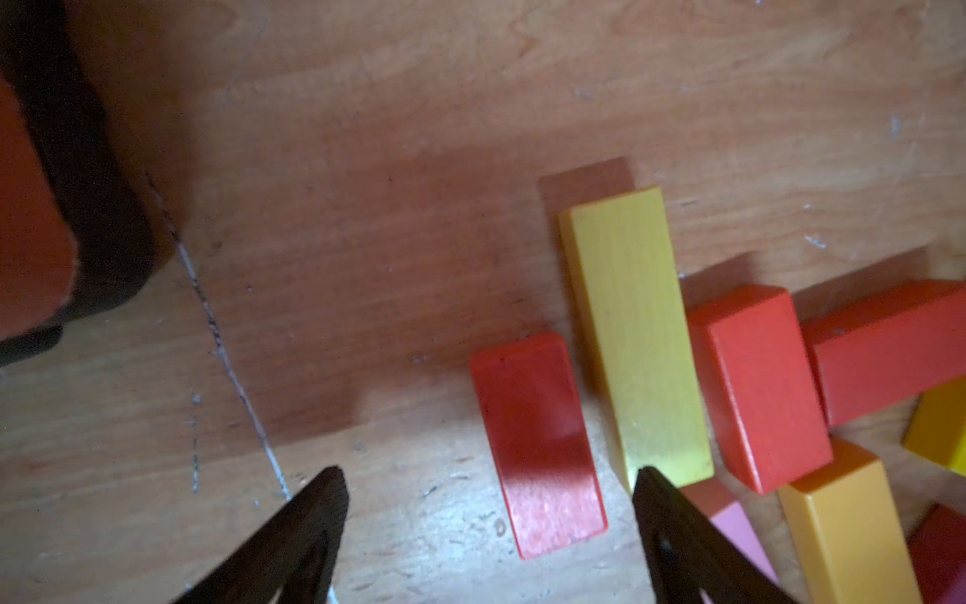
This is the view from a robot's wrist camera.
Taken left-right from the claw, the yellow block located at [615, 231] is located 0.036 metres right.
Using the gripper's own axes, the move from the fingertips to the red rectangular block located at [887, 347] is 0.125 metres right, 0.026 metres up and 0.025 metres forward.
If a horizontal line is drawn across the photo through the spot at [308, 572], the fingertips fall above it.
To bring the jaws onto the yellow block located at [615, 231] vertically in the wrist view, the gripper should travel 0.059 metres up.
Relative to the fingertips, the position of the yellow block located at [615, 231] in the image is higher.
